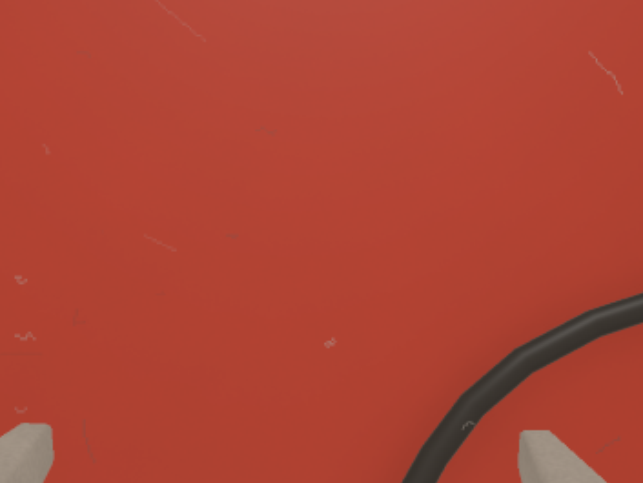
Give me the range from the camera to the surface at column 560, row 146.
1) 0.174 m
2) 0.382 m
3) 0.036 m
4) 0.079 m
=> 1)
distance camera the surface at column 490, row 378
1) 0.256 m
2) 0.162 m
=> 2)
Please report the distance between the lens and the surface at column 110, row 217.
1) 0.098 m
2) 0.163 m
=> 2)
